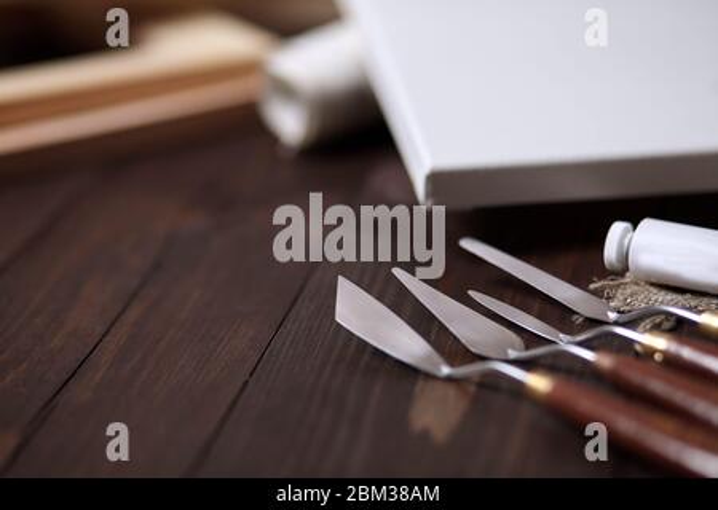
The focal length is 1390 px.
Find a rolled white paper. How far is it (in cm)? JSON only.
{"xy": [316, 86], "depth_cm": 82.5}
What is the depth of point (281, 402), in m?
0.598
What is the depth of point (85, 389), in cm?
61.7
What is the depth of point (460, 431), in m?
0.577
